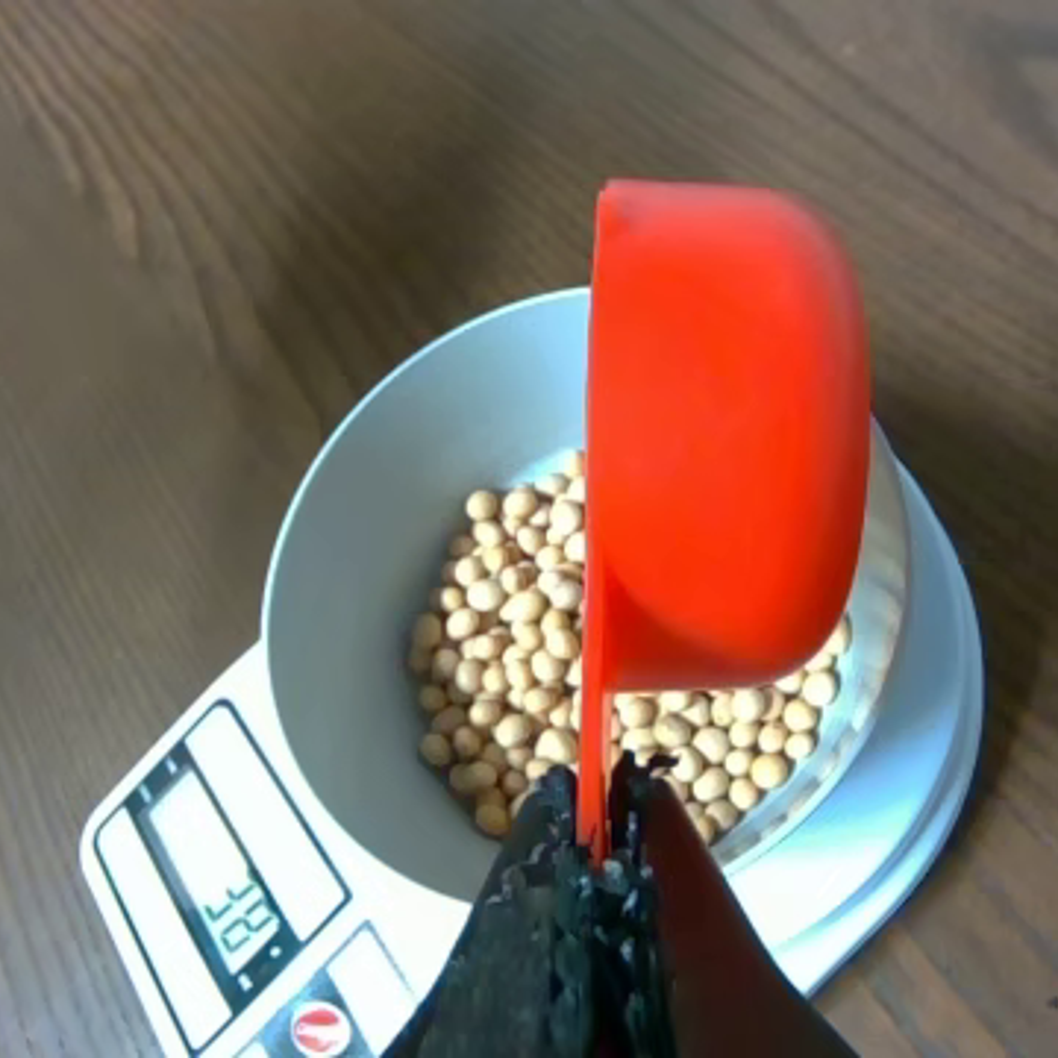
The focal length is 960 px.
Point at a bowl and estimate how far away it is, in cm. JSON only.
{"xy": [459, 427], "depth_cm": 21.2}
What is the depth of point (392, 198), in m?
0.352
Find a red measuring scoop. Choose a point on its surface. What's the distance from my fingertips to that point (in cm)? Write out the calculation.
Where the fingertips would meet: at (570, 874), depth ~ 9.5 cm
Red measuring scoop: at (730, 351), depth ~ 9.8 cm
Ahead = object depth - fingertip depth = 9.8 - 9.5 = 0.3 cm
Right of the fingertips ~ 1.6 cm
Down from the fingertips ~ -5.3 cm
Total distance = sqrt(ahead**2 + right**2 + down**2) = sqrt(0.3**2 + 1.6**2 + (-5.3)**2) = 5.5 cm
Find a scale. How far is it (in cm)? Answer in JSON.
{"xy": [283, 944], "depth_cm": 22.5}
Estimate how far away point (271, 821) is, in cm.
23.7
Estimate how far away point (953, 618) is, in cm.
19.4
